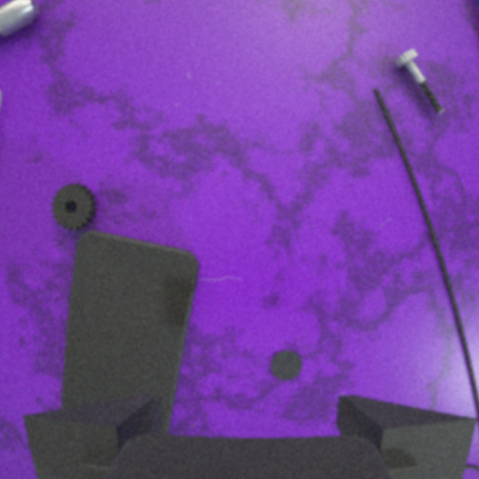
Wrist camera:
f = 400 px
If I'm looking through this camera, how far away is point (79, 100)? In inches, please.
about 8.1 inches

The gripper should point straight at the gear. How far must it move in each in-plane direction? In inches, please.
3.6 inches left / 3.3 inches up

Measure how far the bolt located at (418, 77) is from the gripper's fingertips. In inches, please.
about 7.6 inches

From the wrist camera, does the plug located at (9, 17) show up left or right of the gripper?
left

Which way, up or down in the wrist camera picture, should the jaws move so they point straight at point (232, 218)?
up

